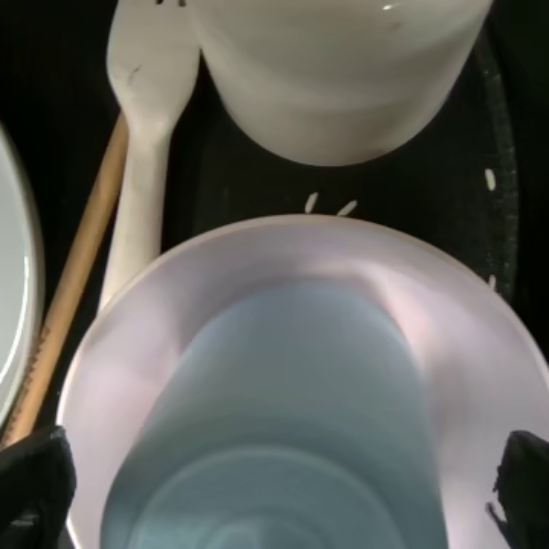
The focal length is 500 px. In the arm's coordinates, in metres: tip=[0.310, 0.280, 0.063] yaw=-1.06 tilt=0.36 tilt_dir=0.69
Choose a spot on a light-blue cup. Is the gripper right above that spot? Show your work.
Light-blue cup: pixel (281, 462)
Spot straight below the gripper: (284, 454)
Error right in the picture: about 0.000 m
Error up in the picture: about 0.007 m
Picture right, in the arm's axes = (cos(yaw), sin(yaw)) = (cos(-1.06), sin(-1.06)) = (0.489, -0.872)
Picture up, in the arm's axes = (-sin(yaw), cos(yaw)) = (0.872, 0.489)
Move = error right * picture right + error up * picture up = 0.000 * (0.489, -0.872) + 0.007 * (0.872, 0.489) = (0.006, 0.003) m
Target = tip + move = (0.310, 0.280) + (0.006, 0.003) = (0.316, 0.283) m
Length of the move = sqrt(0.006^2 + 0.003^2) = 0.007 m
Lined up (within 0.02 m)? 0.007 < 0.02, so yes
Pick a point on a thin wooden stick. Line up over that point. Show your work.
Thin wooden stick: pixel (104, 192)
Spot straight below the gripper: (284, 454)
Error right in the picture: about -0.063 m
Error up in the picture: about 0.056 m
Picture right, in the arm's axes = (cos(yaw), sin(yaw)) = (cos(-1.06), sin(-1.06)) = (0.489, -0.872)
Picture up, in the arm's axes = (-sin(yaw), cos(yaw)) = (0.872, 0.489)
Move = error right * picture right + error up * picture up = -0.063 * (0.489, -0.872) + 0.056 * (0.872, 0.489) = (0.018, 0.082) m
Target = tip + move = (0.310, 0.280) + (0.018, 0.082) = (0.328, 0.362) m
Length of the move = sqrt(0.018^2 + 0.082^2) = 0.084 m
Lined up before the move (within 0.02 m)? 0.084 >= 0.02, so no
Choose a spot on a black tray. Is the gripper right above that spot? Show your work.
Black tray: pixel (522, 231)
Spot straight below the gripper: (284, 454)
Error right in the picture: about 0.067 m
Error up in the picture: about 0.044 m
Picture right, in the arm's axes = (cos(yaw), sin(yaw)) = (cos(-1.06), sin(-1.06)) = (0.489, -0.872)
Picture up, in the arm's axes = (-sin(yaw), cos(yaw)) = (0.872, 0.489)
Move = error right * picture right + error up * picture up = 0.067 * (0.489, -0.872) + 0.044 * (0.872, 0.489) = (0.071, -0.037) m
Target = tip + move = (0.310, 0.280) + (0.071, -0.037) = (0.381, 0.243) m
Length of the move = sqrt(0.071^2 + (-0.037)^2) = 0.080 m
Lined up (within 0.02 m)? 0.080 >= 0.02, so no
